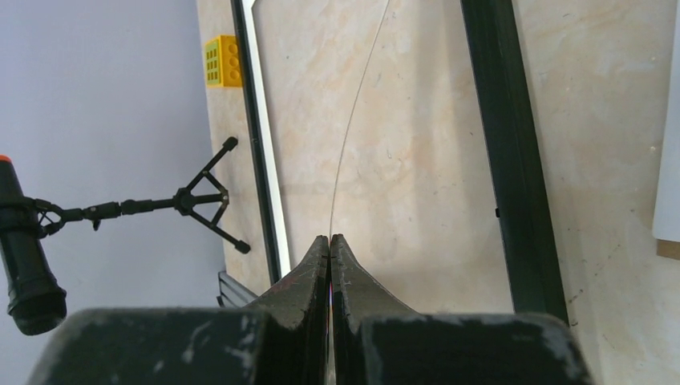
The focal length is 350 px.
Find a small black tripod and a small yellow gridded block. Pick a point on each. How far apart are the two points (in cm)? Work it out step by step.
Small black tripod: at (109, 210), depth ~ 46.7 cm
Small yellow gridded block: at (223, 66), depth ~ 45.1 cm
Offset across the image ~ 24.9 cm
Depth offset = 46.7 - 45.1 = 1.6 cm
Straight-line distance = sqrt(offset across the image**2 + depth offset**2) = sqrt(24.9**2 + 1.6**2) = 25.0 cm
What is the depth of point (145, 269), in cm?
66.3
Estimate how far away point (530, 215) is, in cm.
14.8
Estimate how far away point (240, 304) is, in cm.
61.1
